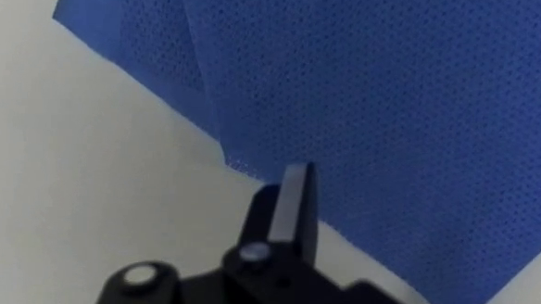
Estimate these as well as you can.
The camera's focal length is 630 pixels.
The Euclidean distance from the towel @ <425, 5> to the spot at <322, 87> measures 2.3 inches.
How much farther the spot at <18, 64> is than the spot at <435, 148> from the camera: 2.9 inches.
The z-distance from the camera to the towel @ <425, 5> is 9.5 inches.
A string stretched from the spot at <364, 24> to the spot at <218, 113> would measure 3.2 inches.
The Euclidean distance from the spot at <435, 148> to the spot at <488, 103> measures 1.2 inches.
